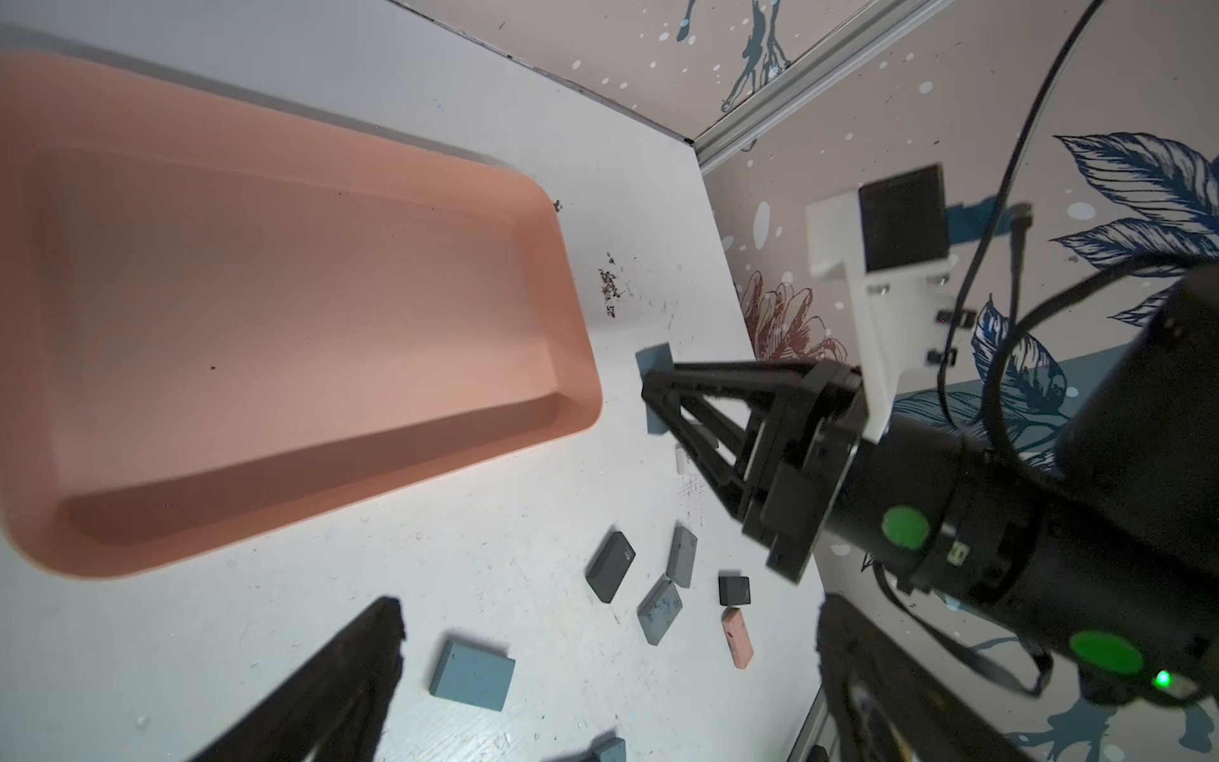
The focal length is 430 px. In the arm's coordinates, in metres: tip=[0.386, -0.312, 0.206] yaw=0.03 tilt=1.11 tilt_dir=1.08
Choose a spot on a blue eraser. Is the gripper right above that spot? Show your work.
Blue eraser: pixel (472, 678)
Spot straight below the gripper: (344, 594)
Gap right in the image: about 0.073 m
Gap up in the image: about -0.042 m
Image right, in the arm's axes = (cos(yaw), sin(yaw)) = (cos(0.03), sin(0.03)) = (1.000, 0.030)
Image up, in the arm's axes = (-sin(yaw), cos(yaw)) = (-0.030, 1.000)
Move = gap right * image right + gap up * image up = 0.073 * (1.000, 0.030) + (-0.042) * (-0.030, 1.000) = (0.074, -0.040) m
Goal = tip + move = (0.386, -0.312) + (0.074, -0.040) = (0.460, -0.352) m
Length of the move = sqrt(0.074^2 + (-0.040)^2) = 0.084 m
Lined up (within 0.02 m)? 0.084 >= 0.02, so no
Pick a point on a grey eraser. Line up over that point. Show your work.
Grey eraser: pixel (683, 538)
Spot straight below the gripper: (344, 594)
Gap right in the image: about 0.278 m
Gap up in the image: about 0.037 m
Image right, in the arm's axes = (cos(yaw), sin(yaw)) = (cos(0.03), sin(0.03)) = (1.000, 0.030)
Image up, in the arm's axes = (-sin(yaw), cos(yaw)) = (-0.030, 1.000)
Move = gap right * image right + gap up * image up = 0.278 * (1.000, 0.030) + 0.037 * (-0.030, 1.000) = (0.277, 0.045) m
Goal = tip + move = (0.386, -0.312) + (0.277, 0.045) = (0.663, -0.267) m
Length of the move = sqrt(0.277^2 + 0.045^2) = 0.281 m
Lined up before moving (within 0.02 m)? 0.281 >= 0.02, so no
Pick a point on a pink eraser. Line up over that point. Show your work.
Pink eraser: pixel (734, 620)
Spot straight below the gripper: (344, 594)
Gap right in the image: about 0.355 m
Gap up in the image: about -0.032 m
Image right, in the arm's axes = (cos(yaw), sin(yaw)) = (cos(0.03), sin(0.03)) = (1.000, 0.030)
Image up, in the arm's axes = (-sin(yaw), cos(yaw)) = (-0.030, 1.000)
Move = gap right * image right + gap up * image up = 0.355 * (1.000, 0.030) + (-0.032) * (-0.030, 1.000) = (0.356, -0.021) m
Goal = tip + move = (0.386, -0.312) + (0.356, -0.021) = (0.742, -0.333) m
Length of the move = sqrt(0.356^2 + (-0.021)^2) = 0.357 m
Lined up before moving (within 0.02 m)? 0.357 >= 0.02, so no
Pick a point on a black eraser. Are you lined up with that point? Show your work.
Black eraser: pixel (616, 557)
Spot straight below the gripper: (344, 594)
Gap right in the image: about 0.188 m
Gap up in the image: about 0.019 m
Image right, in the arm's axes = (cos(yaw), sin(yaw)) = (cos(0.03), sin(0.03)) = (1.000, 0.030)
Image up, in the arm's axes = (-sin(yaw), cos(yaw)) = (-0.030, 1.000)
Move = gap right * image right + gap up * image up = 0.188 * (1.000, 0.030) + 0.019 * (-0.030, 1.000) = (0.187, 0.025) m
Goal = tip + move = (0.386, -0.312) + (0.187, 0.025) = (0.573, -0.287) m
Length of the move = sqrt(0.187^2 + 0.025^2) = 0.189 m
Lined up (within 0.02 m)? 0.189 >= 0.02, so no
